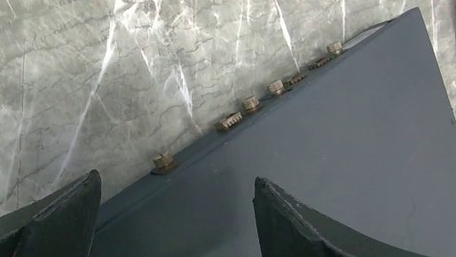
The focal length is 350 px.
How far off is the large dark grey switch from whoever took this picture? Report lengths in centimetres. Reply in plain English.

It's about 22.5 cm away.

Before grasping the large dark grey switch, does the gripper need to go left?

Nope

